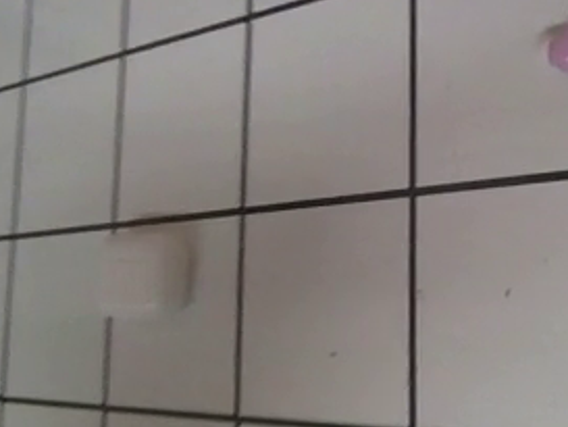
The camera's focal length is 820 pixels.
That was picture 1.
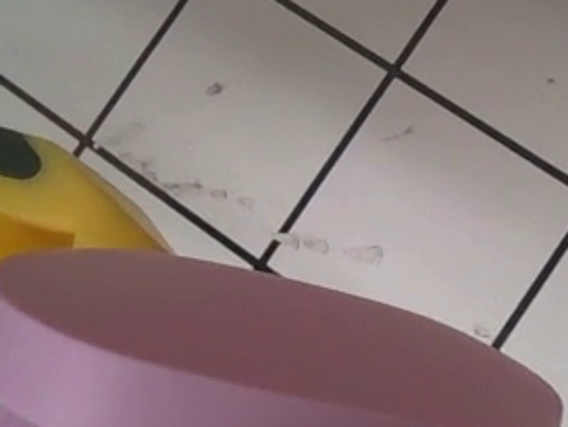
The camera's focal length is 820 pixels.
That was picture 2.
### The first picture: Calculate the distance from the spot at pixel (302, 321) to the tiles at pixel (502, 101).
roughly 13.5 centimeters

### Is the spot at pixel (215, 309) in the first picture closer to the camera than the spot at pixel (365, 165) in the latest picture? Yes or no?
no

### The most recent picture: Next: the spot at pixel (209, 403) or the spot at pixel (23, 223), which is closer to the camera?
the spot at pixel (209, 403)

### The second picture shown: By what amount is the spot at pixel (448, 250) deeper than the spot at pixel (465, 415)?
roughly 25.9 centimeters

